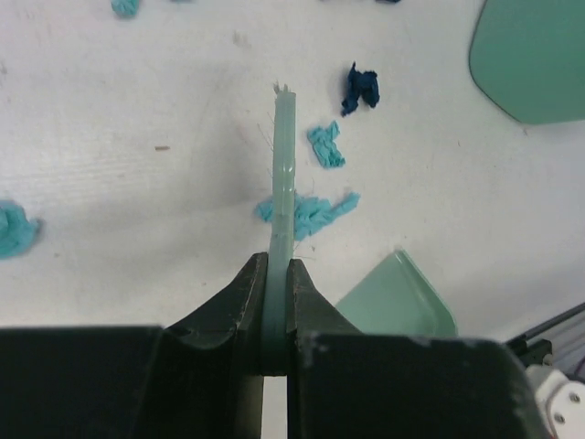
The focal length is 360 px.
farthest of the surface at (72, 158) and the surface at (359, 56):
the surface at (359, 56)
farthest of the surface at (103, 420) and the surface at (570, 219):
the surface at (570, 219)
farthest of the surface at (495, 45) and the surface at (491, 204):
the surface at (491, 204)
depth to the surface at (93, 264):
30.4 cm
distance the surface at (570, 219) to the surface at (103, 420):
76.3 cm
